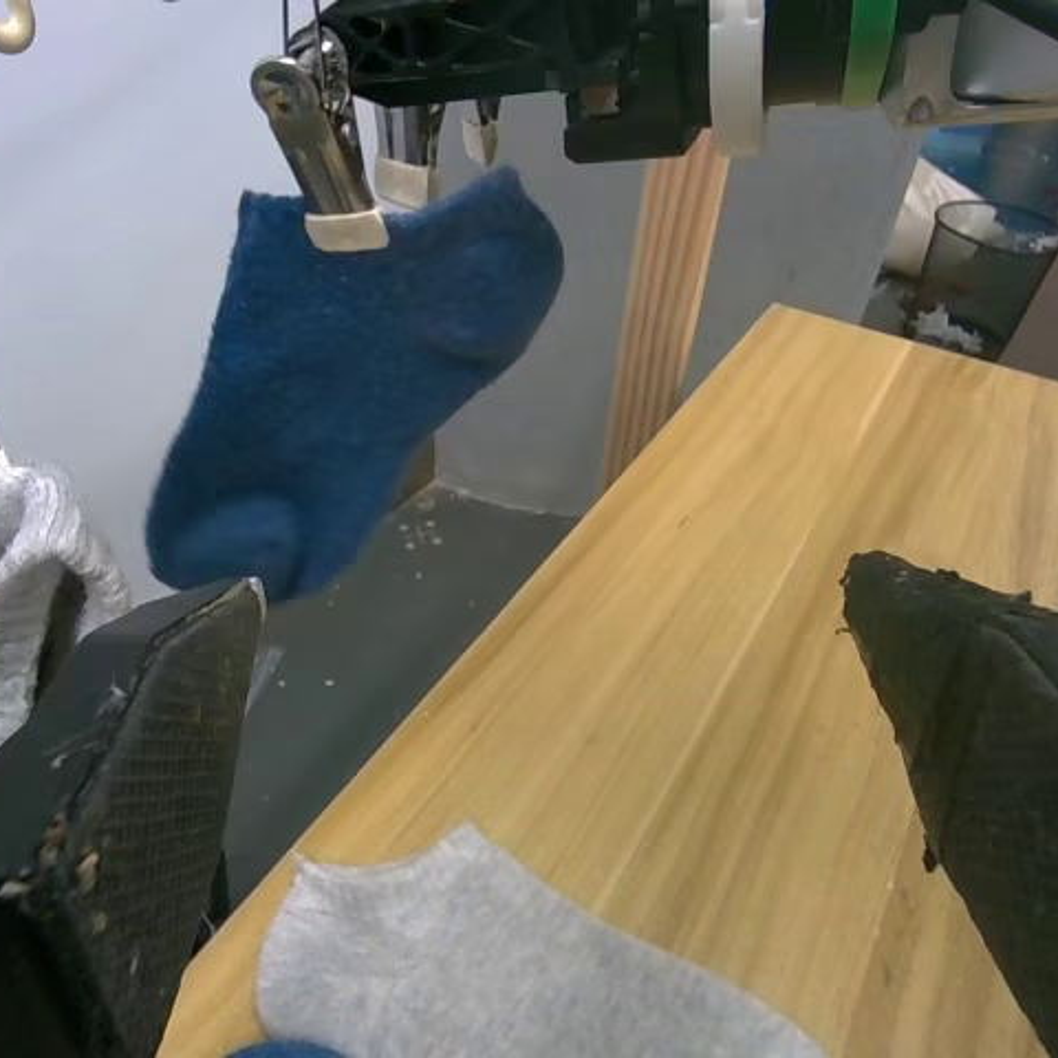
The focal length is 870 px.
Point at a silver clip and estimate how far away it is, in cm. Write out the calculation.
Position in the image: (329, 144)
Endpoints: (292, 48), (340, 250)
Size in pixels = √((340 - 292)² + (250 - 48)²) = 208 px
True size ≈ 4.6 cm
Distance = focal length · true size / size in pixels = 870 · 4.6 / 208 = 19.2 cm
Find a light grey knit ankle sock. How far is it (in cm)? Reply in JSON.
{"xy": [446, 953], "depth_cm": 27.8}
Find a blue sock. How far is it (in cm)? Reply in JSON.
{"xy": [344, 358], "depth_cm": 24.5}
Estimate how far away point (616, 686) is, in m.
0.363
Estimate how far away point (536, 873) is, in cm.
30.1
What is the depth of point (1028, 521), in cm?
45.1
